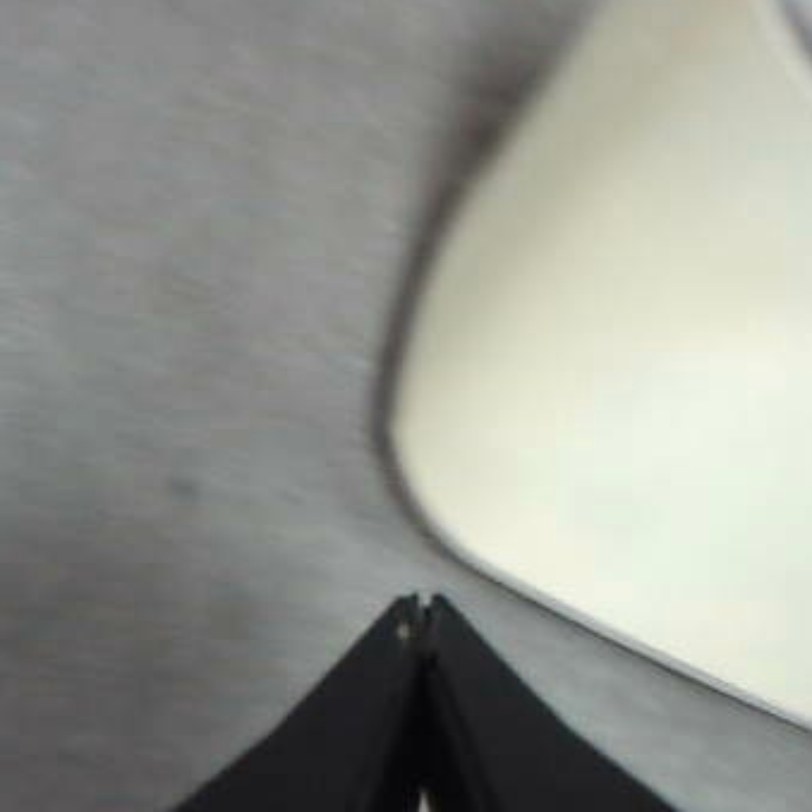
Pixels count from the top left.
The off-center distance of the toaster seen at (762,437) from the gripper centerline is 6.5 cm right.
To be level with the toaster seen at (762,437), the gripper must still advance 7.7 cm.
